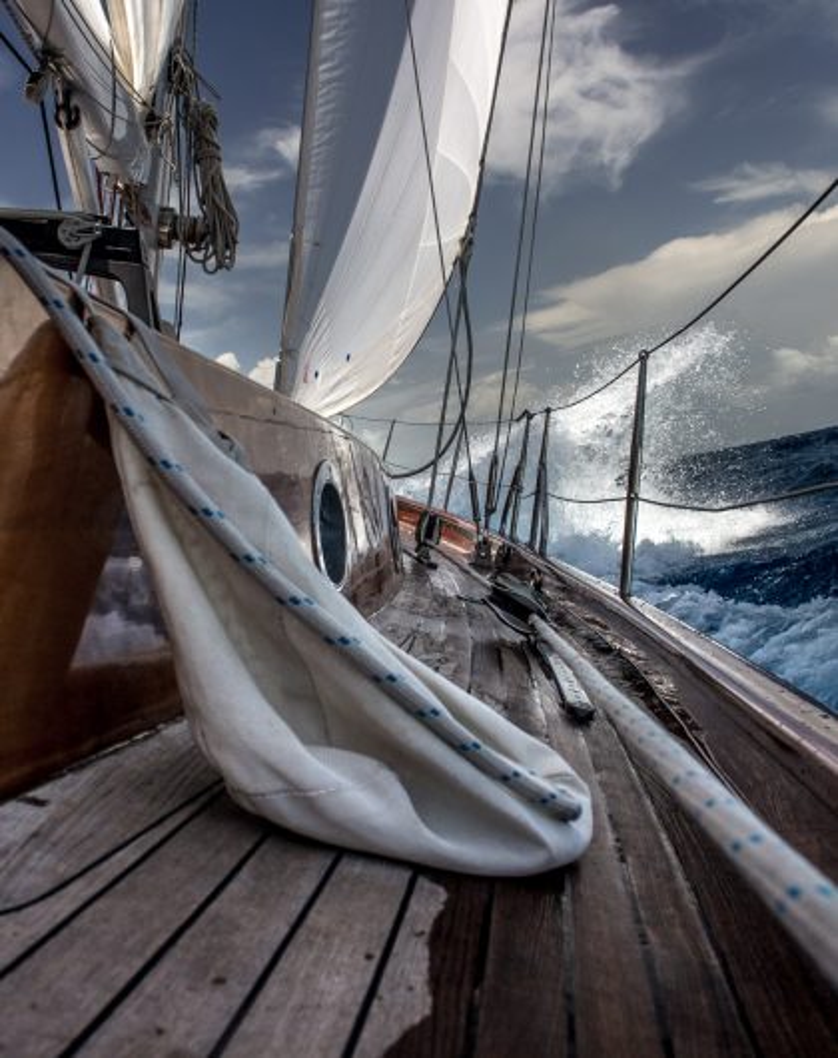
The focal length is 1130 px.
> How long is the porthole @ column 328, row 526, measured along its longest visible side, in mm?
Roughly 221 millimetres at its longest.
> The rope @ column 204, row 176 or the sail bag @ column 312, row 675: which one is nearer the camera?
Looks like the sail bag.
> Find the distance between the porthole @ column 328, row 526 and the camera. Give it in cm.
That's 201.3 centimetres.
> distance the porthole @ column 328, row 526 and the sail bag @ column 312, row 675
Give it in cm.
Around 87.5 centimetres.
